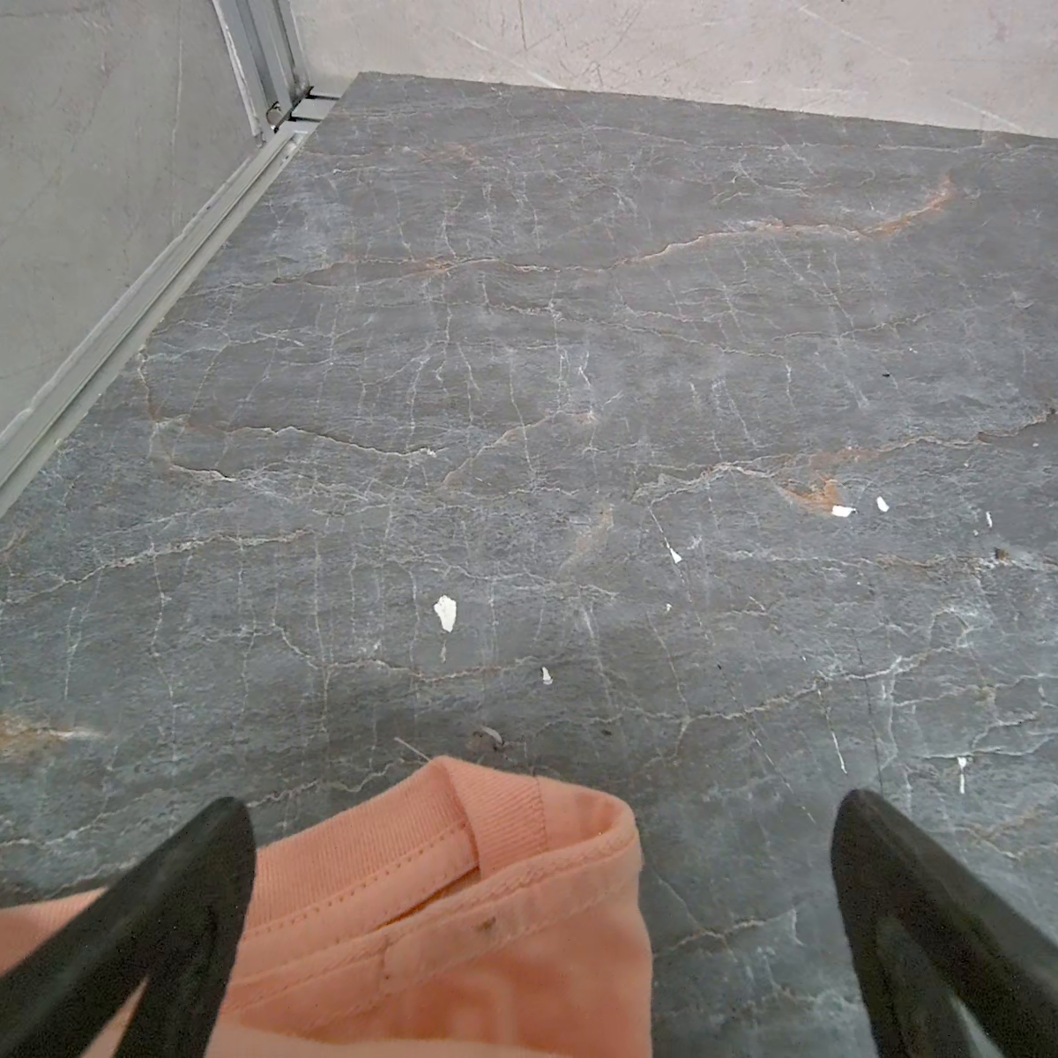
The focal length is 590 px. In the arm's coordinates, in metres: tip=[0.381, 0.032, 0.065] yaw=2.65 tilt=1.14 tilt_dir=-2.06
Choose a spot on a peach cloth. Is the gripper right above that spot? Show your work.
Peach cloth: at (442, 920)
Going straight down, the gripper lands at: (540, 878)
Offset right in the image ~ -0.020 m
Offset up in the image ~ -0.006 m
Image right, in the arm's axes = (cos(yaw), sin(yaw)) = (cos(2.65), sin(2.65)) = (-0.882, 0.472)
Image up, in the arm's axes = (-sin(yaw), cos(yaw)) = (-0.472, -0.882)
Move = offset right * image right + offset up * image up = -0.020 * (-0.882, 0.472) + (-0.006) * (-0.472, -0.882) = (0.020, -0.004) m
Target = tip + move = (0.381, 0.032) + (0.020, -0.004) = (0.401, 0.028) m
Distance to move = sqrt(0.020**2 + (-0.004)**2) = 0.02040 m
Lined up (within 0.02 m)? 0.02040 >= 0.02, so no
